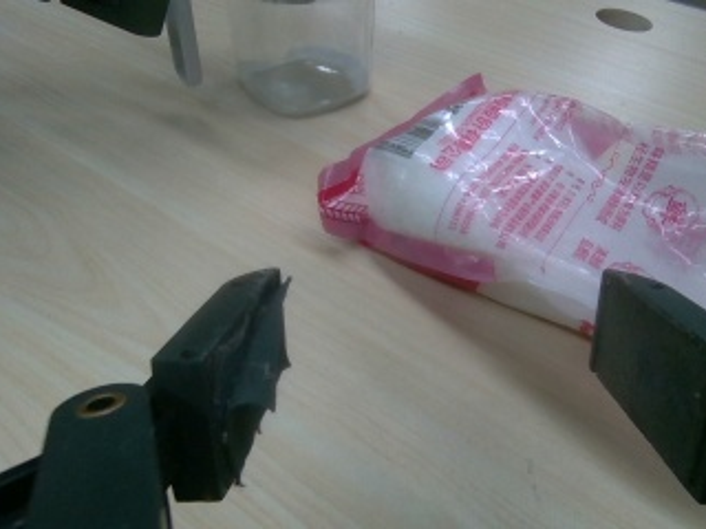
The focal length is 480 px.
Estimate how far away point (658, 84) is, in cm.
34.8
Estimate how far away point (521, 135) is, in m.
0.206
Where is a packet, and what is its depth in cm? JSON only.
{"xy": [519, 192], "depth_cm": 18.4}
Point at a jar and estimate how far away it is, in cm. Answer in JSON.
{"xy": [303, 38], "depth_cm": 23.3}
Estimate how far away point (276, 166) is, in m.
0.256
